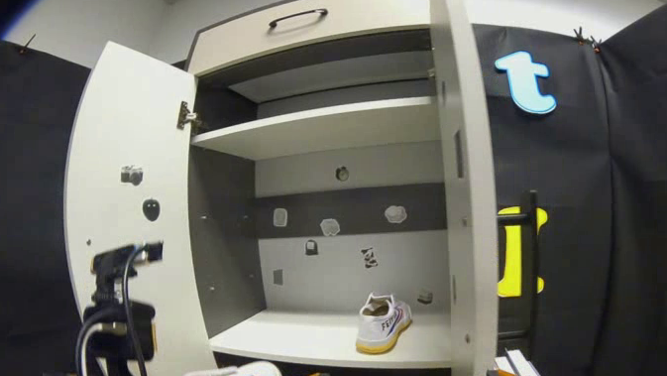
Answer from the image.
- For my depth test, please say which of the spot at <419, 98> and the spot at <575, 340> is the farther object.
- The spot at <575, 340> is further.
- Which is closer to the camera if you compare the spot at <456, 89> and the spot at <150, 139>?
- the spot at <456, 89>
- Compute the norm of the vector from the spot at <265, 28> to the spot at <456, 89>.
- They're about 50 cm apart.
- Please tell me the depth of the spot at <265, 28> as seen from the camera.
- Maybe 56 cm.
